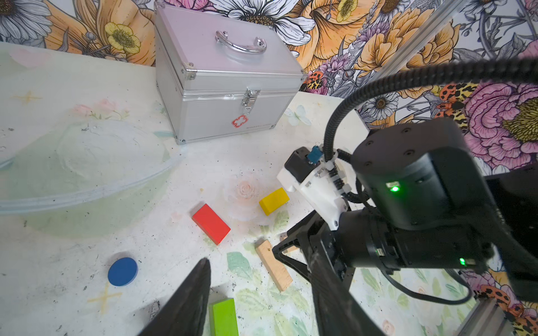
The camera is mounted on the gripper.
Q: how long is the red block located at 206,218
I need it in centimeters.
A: Around 5.9 centimeters
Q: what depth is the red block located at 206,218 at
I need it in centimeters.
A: Around 31.2 centimeters
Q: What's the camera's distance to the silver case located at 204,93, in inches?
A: Around 11.8 inches
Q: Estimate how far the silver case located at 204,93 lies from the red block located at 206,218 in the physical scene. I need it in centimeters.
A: Around 18.9 centimeters
